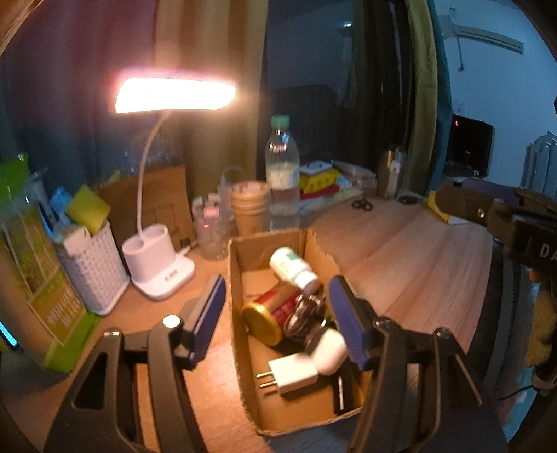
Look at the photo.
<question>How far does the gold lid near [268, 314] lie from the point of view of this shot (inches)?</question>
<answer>roughly 8.2 inches</answer>
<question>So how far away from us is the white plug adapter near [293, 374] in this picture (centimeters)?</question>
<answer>roughly 17.4 centimeters</answer>
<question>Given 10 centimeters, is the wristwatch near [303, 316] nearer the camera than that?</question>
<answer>no</answer>
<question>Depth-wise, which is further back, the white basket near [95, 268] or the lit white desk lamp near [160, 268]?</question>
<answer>the lit white desk lamp</answer>
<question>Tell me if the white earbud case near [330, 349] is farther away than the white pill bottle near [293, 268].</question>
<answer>no</answer>
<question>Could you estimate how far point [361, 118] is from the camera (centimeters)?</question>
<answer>roughly 105.0 centimeters</answer>
